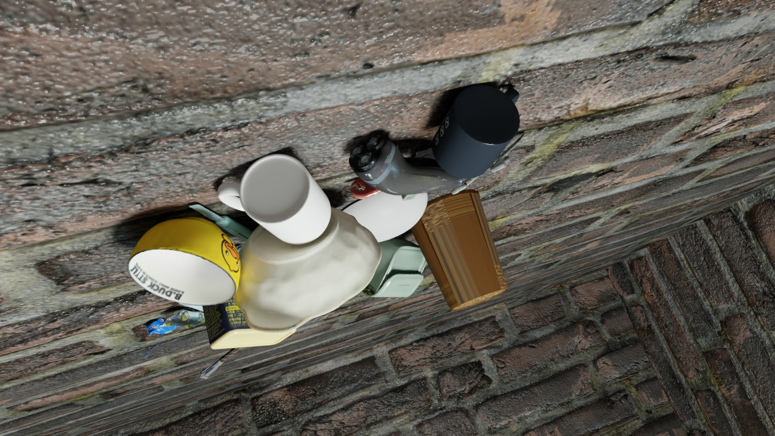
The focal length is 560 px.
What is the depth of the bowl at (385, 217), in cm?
83.0
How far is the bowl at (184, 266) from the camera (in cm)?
62.5
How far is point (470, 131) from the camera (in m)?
0.567
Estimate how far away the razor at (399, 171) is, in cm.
62.7
